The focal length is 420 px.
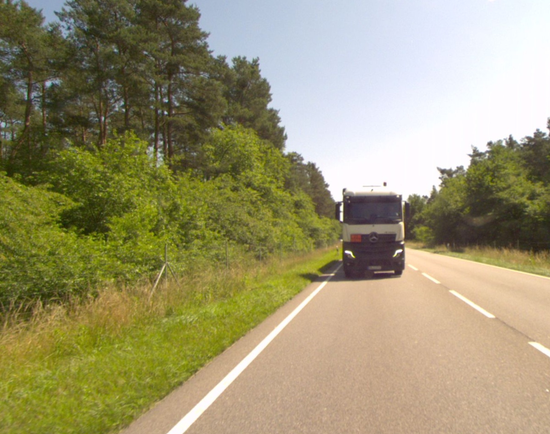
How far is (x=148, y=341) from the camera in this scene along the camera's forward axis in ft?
24.4

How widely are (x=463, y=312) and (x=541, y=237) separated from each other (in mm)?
27787

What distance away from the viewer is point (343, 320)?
8.40 meters

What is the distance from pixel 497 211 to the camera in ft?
116

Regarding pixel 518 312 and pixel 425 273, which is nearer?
pixel 518 312

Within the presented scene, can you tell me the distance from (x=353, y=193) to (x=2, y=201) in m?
10.5

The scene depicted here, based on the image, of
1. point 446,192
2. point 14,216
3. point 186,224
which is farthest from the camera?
point 446,192

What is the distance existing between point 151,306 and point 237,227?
63.5 ft

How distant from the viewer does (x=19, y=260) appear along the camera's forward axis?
435 inches

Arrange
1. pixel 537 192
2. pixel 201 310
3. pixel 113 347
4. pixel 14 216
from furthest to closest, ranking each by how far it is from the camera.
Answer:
pixel 537 192
pixel 14 216
pixel 201 310
pixel 113 347

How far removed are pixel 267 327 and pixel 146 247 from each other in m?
9.30

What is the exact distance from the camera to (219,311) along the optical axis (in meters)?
9.82

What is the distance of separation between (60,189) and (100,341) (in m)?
18.0

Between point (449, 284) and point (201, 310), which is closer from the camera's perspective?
point (201, 310)

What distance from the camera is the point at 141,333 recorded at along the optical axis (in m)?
8.26

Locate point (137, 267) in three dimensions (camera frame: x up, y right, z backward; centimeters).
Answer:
(-169, -421, -1485)

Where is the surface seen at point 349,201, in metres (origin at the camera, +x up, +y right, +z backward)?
(0.61, 3.03, -16.23)

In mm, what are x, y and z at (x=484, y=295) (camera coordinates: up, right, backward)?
(-2135, 5750, -10418)

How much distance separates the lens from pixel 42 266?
1163 centimetres

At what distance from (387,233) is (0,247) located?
12.1 metres

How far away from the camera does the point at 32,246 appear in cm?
1145

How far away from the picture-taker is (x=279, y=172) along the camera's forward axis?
35197 mm

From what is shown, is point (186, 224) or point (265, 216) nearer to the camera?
point (186, 224)
